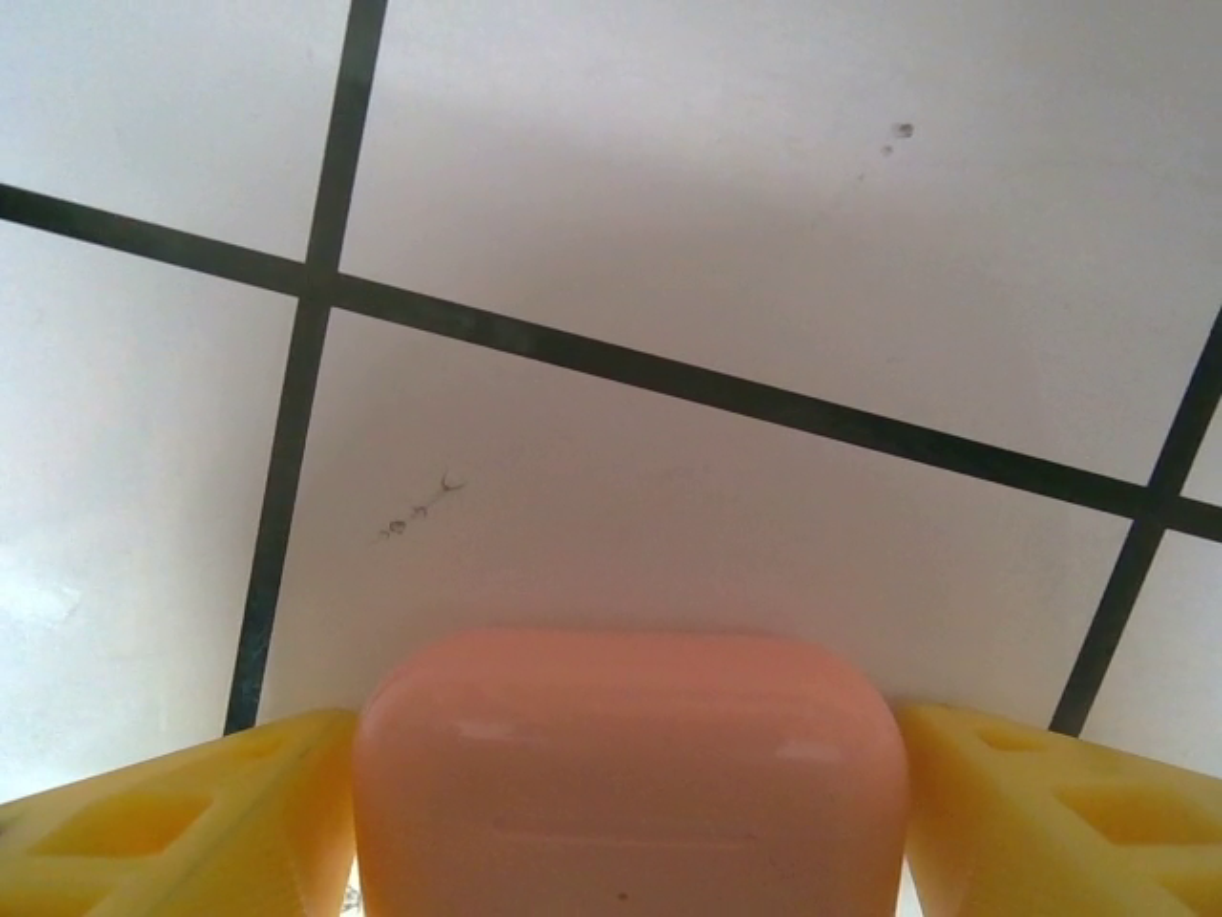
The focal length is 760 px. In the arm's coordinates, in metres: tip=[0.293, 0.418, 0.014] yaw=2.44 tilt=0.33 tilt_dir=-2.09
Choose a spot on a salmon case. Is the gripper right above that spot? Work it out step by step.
Salmon case: pixel (631, 784)
Where the gripper would land: (627, 744)
Error right in the image ≈ 0.001 m
Error up in the image ≈ 0.006 m (as if seen from straight overhead; perspective puts the point's pixel below the landing spot)
Image right, in the arm's axes = (cos(yaw), sin(yaw)) = (cos(2.44), sin(2.44)) = (-0.764, 0.645)
Image up, in the arm's axes = (-sin(yaw), cos(yaw)) = (-0.645, -0.764)
Move = error right × image right + error up × image up = 0.001 × (-0.764, 0.645) + 0.006 × (-0.645, -0.764) = (-0.005, -0.004) m
Goal = tip + move = (0.293, 0.418) + (-0.005, -0.004) = (0.288, 0.414) m
Length of the move = √((-0.005)² + (-0.004)²) = 0.006 m
Lined up (within 0.02 m)? 0.006 < 0.02, so yes
